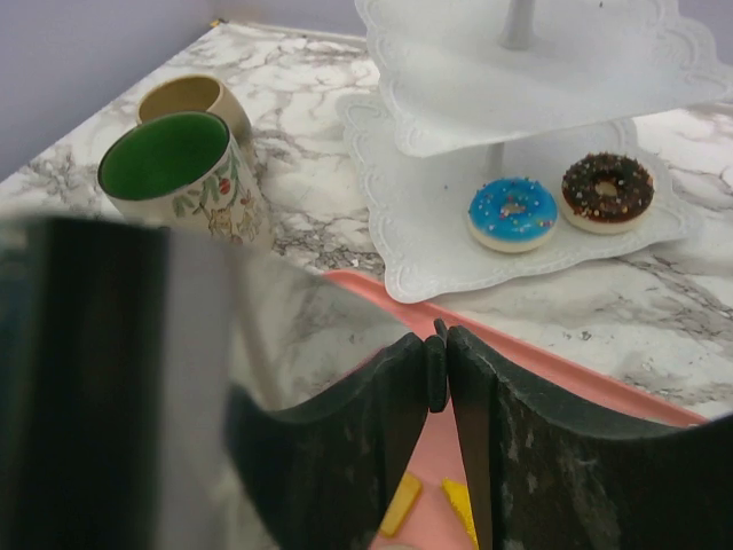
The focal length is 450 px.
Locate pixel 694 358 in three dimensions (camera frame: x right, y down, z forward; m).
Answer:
(0.214, 0.053, 0.293)

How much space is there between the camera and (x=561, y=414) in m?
0.069

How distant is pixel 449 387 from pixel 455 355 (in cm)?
1.3

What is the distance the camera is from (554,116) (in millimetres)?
258

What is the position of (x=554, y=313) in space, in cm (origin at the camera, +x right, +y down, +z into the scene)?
(13.5, 2.6, 32.7)

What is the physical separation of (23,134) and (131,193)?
0.366 metres

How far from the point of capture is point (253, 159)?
46.8cm

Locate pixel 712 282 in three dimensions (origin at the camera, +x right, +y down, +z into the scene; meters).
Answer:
(0.249, 0.003, 0.322)

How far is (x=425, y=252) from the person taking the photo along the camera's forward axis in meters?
0.367

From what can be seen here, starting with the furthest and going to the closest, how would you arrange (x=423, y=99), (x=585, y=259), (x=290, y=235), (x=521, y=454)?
(x=290, y=235), (x=585, y=259), (x=423, y=99), (x=521, y=454)

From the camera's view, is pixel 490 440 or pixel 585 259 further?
pixel 585 259

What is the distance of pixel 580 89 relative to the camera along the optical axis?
0.886 ft

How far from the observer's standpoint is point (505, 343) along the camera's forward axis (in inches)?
12.18

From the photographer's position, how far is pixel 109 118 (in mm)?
582

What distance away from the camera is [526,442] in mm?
73

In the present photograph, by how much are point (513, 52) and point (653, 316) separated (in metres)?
0.207

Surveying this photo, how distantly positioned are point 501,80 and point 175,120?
0.829ft

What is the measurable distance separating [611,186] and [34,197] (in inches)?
23.37

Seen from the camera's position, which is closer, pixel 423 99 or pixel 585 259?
pixel 423 99

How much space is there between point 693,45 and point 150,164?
1.309 feet

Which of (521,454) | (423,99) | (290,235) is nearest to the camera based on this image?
(521,454)

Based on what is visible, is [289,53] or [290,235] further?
[289,53]

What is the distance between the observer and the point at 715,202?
1.189ft
